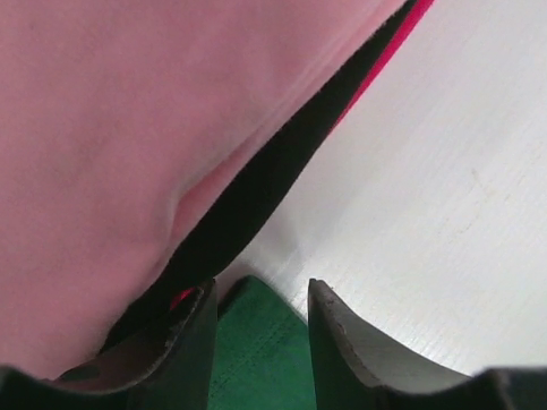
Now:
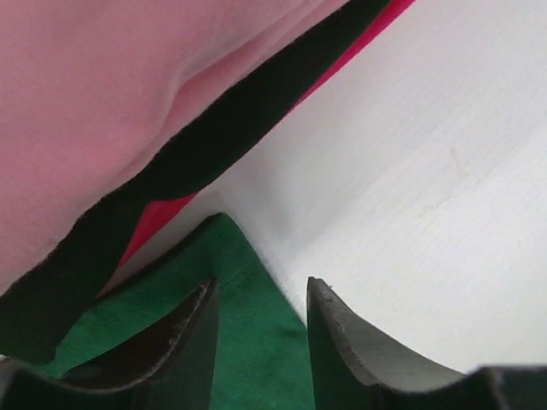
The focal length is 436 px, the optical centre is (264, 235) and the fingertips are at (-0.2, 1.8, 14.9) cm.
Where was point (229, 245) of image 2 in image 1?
[263, 306]
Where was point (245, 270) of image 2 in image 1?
[281, 326]
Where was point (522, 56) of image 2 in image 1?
[531, 64]
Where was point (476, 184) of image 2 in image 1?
[504, 200]
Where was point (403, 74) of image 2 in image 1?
[408, 108]
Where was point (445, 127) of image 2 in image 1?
[462, 150]
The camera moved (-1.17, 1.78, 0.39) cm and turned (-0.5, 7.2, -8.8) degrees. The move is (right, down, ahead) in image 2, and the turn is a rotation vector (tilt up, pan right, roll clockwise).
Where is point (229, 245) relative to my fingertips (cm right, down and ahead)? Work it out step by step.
In image 1: (263, 306)
Lens distortion: small
Without the rotation = (263, 306) rotated by (0.5, -7.2, 8.8) degrees = (197, 298)
Parallax in y = 298 - 245 = 53 px
Pixels from centre = 298 - 235 = 63 px
Depth = (focal length · move down - pixels from centre · move ahead) / parallax = (436 · 1.78 - 63 · 0.39) / 53 = (776.08 - 24.57) / 53 = 751.51 / 53 = 14.2 cm
Right of the camera = (x - centre x) · depth / focal length = (229 - 264) · 14.2 / 436 = -1.1 cm
Down from the camera = (y - centre y) · depth / focal length = (245 - 235) · 14.2 / 436 = 0.3 cm
Offset = (right, down, depth) - fingertips = (-1.1, 0.3, 14.2) - (-0.2, 1.8, 14.9) = (-0.9, -1.5, -0.7) cm
Between the fingers? maybe
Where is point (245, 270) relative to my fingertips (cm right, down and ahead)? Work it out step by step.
In image 1: (281, 326)
Lens distortion: small
Without the rotation = (281, 326) rotated by (0.5, -7.2, 8.8) degrees = (212, 320)
Parallax in y = 320 - 270 = 50 px
Pixels from centre = 320 - 235 = 85 px
Depth = (focal length · move down - pixels from centre · move ahead) / parallax = (436 · 1.78 - 85 · 0.39) / 50 = (776.08 - 33.15) / 50 = 742.93 / 50 = 14.9 cm
Right of the camera = (x - centre x) · depth / focal length = (245 - 264) · 14.9 / 436 = -0.6 cm
Down from the camera = (y - centre y) · depth / focal length = (270 - 235) · 14.9 / 436 = 1.2 cm
Offset = (right, down, depth) - fingertips = (-0.6, 1.2, 14.9) - (-0.2, 1.8, 14.9) = (-0.4, -0.6, 0.0) cm
Between the fingers? yes
